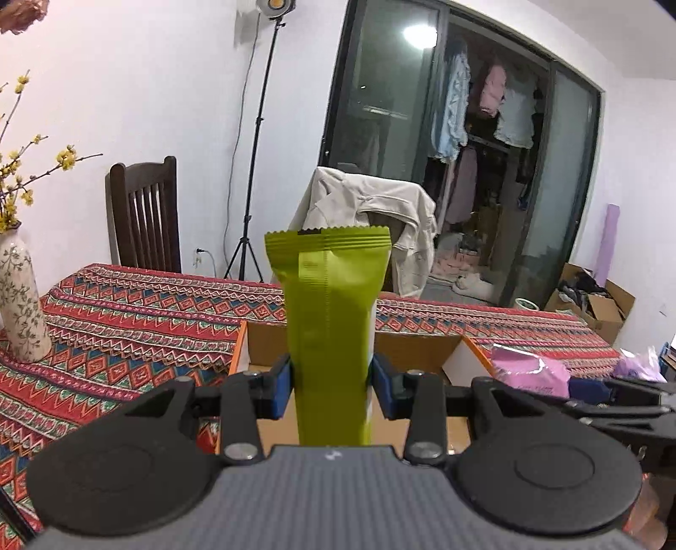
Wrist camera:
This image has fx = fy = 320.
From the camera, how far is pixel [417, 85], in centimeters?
176.7 centimeters.
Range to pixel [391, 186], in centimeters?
About 116.8 centimeters from the camera.
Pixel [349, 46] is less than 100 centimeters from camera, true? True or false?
false
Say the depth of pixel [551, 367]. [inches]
7.1 inches.
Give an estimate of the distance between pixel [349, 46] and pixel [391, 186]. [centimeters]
Around 118.3 centimeters, point to point.
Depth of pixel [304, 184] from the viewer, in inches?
I'd estimate 71.8 inches.
